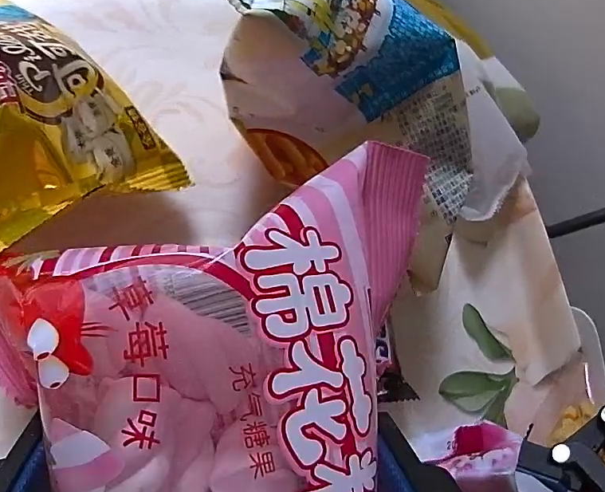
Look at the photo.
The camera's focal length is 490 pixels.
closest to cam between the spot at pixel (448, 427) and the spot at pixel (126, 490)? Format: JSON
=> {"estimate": "spot at pixel (126, 490)"}
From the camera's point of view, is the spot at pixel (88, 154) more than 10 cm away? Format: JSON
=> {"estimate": true}
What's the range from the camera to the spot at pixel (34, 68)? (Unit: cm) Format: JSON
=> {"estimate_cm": 12.1}
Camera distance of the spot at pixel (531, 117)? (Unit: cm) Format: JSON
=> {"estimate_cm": 57.3}
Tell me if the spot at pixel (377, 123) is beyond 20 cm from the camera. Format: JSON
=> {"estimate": false}
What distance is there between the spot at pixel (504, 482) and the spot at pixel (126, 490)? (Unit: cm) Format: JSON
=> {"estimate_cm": 10.5}
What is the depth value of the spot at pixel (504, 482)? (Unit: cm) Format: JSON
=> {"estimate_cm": 12.4}
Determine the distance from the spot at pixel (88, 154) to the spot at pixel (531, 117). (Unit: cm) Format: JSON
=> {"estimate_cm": 59.2}
